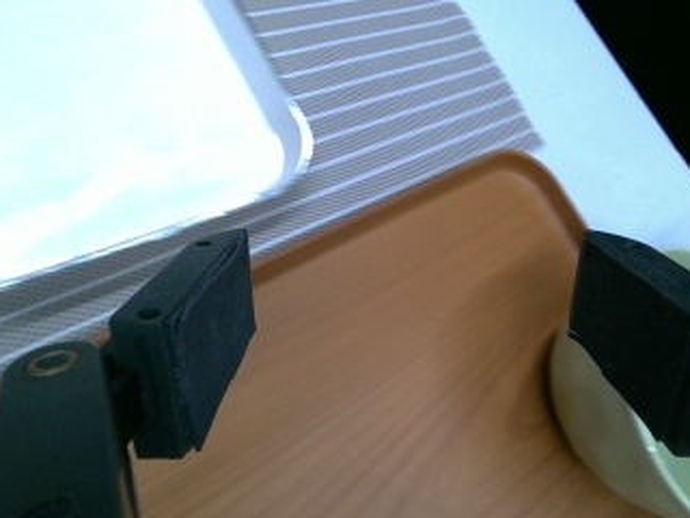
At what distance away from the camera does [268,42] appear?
0.24 m

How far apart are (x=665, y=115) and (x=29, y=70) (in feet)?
1.61

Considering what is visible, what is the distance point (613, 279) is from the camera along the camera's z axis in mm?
87

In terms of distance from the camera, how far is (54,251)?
0.578 feet

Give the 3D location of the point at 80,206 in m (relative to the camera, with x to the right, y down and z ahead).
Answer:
(-0.098, -0.020, 0.183)

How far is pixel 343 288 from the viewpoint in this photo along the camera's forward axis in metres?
0.21

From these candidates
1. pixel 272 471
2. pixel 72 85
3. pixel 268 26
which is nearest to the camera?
pixel 272 471

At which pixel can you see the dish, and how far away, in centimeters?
(89, 119), 19.5 centimeters

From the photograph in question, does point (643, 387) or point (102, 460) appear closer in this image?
point (102, 460)

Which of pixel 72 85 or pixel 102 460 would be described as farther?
pixel 72 85

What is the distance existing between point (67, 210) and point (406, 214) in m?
0.14

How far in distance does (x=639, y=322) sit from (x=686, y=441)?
0.067ft

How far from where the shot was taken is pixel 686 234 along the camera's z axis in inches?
12.76

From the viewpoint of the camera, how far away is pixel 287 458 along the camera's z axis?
178 millimetres

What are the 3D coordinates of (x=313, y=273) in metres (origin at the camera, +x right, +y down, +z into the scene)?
(-0.013, 0.006, 0.207)

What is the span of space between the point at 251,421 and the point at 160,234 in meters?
0.08

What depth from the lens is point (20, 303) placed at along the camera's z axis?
0.17m

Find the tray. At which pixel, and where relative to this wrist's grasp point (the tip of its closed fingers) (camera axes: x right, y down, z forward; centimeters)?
(402,357), offset (1.2, 4.8, 10.1)

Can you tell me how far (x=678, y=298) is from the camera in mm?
72
